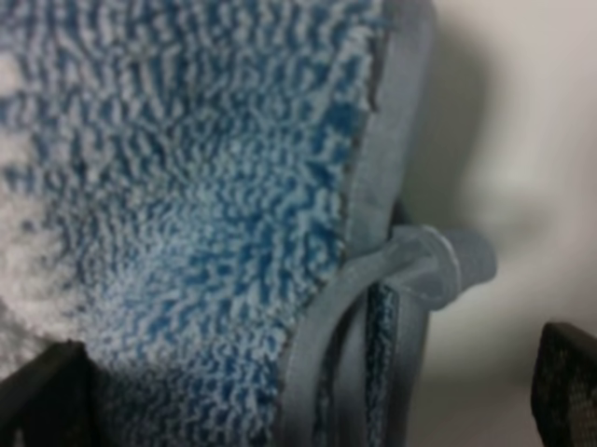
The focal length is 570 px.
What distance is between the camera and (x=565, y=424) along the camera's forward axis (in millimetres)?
102

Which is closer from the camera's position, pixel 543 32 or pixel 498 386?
pixel 543 32

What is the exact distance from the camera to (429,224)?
0.368 feet

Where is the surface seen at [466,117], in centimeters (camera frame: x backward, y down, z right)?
(-10.5, -2.0, 3.1)

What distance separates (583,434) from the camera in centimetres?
9.6

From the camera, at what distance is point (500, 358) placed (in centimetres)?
12.0

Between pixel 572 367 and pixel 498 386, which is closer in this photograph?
pixel 572 367

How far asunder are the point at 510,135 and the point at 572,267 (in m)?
0.03

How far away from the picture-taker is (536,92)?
0.342ft

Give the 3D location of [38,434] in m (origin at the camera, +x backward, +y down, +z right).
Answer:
(-0.086, 0.032, -0.039)

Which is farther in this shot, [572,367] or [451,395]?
[451,395]

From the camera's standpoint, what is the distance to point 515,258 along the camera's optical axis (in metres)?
0.11

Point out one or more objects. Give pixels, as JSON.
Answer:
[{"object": "small loop tag", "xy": [438, 262]}]

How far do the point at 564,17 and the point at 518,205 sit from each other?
34 mm

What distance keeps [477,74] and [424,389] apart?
66mm

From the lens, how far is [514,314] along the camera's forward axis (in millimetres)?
117

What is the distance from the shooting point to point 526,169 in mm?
109
